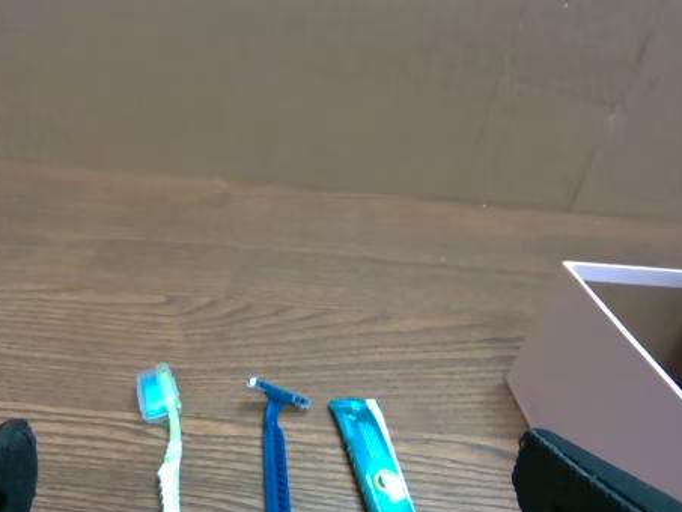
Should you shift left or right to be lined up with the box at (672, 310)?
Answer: Right.
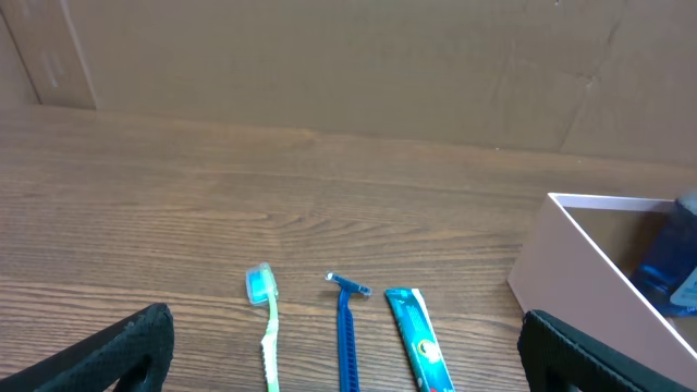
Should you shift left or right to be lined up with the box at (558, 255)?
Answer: Right.
